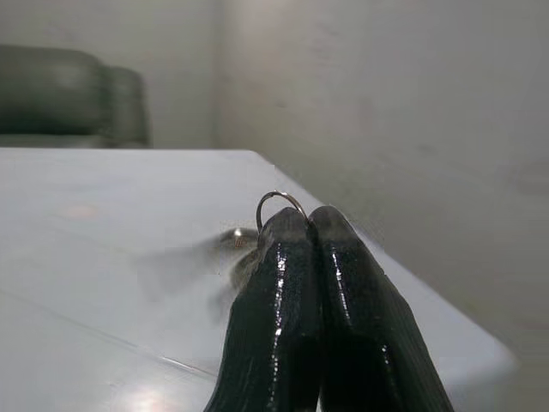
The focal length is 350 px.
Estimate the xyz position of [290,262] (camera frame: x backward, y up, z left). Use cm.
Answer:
(-6.9, -1.2, -0.3)

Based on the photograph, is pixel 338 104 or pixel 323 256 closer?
pixel 323 256

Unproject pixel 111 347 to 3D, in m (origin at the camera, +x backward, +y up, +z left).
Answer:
(-0.282, -0.117, 0.133)

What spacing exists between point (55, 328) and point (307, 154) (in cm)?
74.4

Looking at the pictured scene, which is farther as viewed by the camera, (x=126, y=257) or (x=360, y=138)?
(x=360, y=138)

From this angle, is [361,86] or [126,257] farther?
[361,86]

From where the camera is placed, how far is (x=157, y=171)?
2.712ft

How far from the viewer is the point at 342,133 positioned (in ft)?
2.718

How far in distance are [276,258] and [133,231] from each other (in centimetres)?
44.7

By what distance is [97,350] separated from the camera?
27.8 centimetres

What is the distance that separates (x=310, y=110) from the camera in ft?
3.018

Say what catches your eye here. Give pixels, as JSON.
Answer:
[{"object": "key ring", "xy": [280, 200]}]

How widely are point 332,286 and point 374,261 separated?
0.011 m

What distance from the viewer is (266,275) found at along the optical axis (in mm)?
67

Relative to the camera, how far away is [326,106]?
2.837 feet

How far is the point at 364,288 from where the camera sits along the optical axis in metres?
0.064

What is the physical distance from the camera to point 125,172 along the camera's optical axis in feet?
2.698

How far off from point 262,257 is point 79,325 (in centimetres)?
30.0
